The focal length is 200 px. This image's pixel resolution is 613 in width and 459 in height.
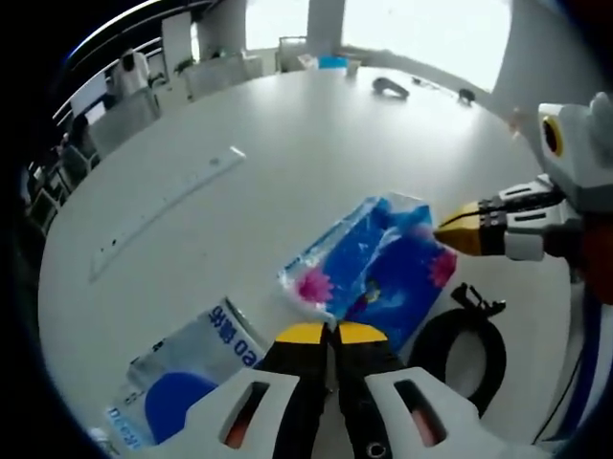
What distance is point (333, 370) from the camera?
0.121 m

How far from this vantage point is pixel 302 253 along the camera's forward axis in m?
0.176

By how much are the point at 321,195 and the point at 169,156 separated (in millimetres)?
319

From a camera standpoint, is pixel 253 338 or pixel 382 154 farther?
pixel 382 154

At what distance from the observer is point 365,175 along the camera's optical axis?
247 millimetres

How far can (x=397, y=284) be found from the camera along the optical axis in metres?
0.143

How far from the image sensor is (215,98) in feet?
1.608

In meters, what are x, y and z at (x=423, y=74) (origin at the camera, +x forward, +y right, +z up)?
(1.293, 0.915, 1.512)

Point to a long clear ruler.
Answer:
[168, 206]

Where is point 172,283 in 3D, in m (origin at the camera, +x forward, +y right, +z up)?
(0.150, -0.147, -0.046)

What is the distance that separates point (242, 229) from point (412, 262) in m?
0.158

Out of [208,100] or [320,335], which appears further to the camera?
[208,100]

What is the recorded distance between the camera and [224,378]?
0.331ft

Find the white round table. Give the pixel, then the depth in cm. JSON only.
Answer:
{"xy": [286, 154], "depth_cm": 26.9}

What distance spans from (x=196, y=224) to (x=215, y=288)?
8.4 cm

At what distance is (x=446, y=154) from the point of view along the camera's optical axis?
0.310m

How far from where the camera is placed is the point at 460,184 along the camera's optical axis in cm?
25.8

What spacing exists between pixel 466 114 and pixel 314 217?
0.836m

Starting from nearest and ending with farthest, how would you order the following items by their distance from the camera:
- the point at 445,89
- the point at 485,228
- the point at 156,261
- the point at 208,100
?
1. the point at 485,228
2. the point at 156,261
3. the point at 208,100
4. the point at 445,89
